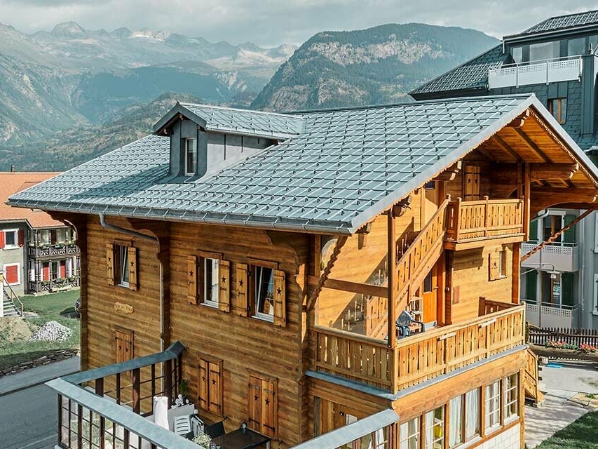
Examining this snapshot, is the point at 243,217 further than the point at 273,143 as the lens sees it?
No

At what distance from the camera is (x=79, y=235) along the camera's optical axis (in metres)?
19.8

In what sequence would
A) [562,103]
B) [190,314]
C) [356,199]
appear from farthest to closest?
[562,103] → [190,314] → [356,199]

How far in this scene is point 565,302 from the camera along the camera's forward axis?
33.3 m

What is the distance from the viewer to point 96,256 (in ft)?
64.7

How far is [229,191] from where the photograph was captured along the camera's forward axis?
1398 centimetres

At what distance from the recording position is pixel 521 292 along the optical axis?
34679 millimetres

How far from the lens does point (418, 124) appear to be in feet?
47.4

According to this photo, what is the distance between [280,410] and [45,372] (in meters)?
17.7

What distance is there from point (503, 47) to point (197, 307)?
2894cm

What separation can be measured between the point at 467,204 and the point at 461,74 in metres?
26.5

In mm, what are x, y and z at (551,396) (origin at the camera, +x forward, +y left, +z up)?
(21813, -8439, -5733)

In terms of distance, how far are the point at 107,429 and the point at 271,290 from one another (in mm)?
5841

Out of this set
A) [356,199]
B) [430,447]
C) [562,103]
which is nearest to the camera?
[356,199]

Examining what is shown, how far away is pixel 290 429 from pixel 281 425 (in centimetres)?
29

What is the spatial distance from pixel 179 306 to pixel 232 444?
398cm

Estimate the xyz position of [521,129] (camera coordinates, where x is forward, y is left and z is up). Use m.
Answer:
(14.76, -5.02, 2.14)

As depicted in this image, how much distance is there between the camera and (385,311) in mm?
14556

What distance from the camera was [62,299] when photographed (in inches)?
1957

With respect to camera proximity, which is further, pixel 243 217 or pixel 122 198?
pixel 122 198

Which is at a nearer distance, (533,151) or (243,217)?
(243,217)

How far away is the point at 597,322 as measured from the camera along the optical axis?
3236 cm

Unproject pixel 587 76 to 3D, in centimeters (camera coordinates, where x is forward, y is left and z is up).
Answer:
(3211, -1421, 731)
